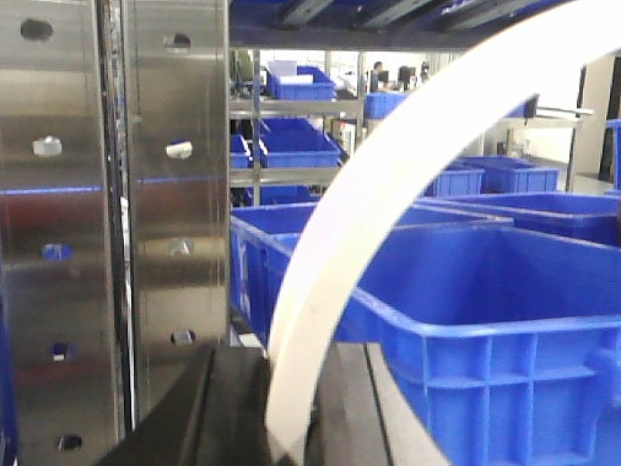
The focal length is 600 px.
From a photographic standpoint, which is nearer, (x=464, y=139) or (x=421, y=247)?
(x=464, y=139)

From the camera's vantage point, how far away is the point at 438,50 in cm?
101.8

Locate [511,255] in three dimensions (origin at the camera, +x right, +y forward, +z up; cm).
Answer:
(24.2, 74.9, -2.7)

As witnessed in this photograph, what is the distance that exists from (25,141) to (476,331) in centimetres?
23.3

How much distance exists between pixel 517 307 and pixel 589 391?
409 millimetres

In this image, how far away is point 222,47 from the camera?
0.267 metres

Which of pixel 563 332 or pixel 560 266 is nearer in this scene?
pixel 563 332

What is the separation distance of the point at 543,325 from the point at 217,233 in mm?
174

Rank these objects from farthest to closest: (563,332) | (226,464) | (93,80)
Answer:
(563,332), (93,80), (226,464)

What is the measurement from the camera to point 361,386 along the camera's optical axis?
0.096m

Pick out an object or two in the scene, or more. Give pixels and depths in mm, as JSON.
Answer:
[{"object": "white curved PVC pipe", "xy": [389, 178], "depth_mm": 91}, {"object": "large blue bin", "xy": [486, 312], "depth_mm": 782}]

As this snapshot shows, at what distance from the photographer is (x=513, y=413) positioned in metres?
0.332

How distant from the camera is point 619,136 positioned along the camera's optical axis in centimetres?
113.4

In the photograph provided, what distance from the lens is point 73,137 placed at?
26.2 cm

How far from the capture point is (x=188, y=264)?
12.26 inches

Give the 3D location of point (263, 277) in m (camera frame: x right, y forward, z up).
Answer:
(-0.050, 0.648, -0.048)

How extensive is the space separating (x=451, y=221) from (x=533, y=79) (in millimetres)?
866

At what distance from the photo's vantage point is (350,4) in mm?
956
